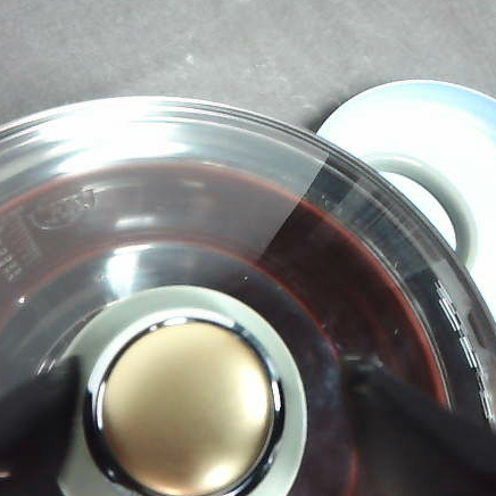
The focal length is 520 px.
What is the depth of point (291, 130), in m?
0.203
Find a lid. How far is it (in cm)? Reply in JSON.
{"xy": [92, 230], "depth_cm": 20.9}
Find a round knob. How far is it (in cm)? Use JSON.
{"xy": [188, 395], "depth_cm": 11.7}
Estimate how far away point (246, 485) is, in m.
0.113
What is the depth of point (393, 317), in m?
0.203
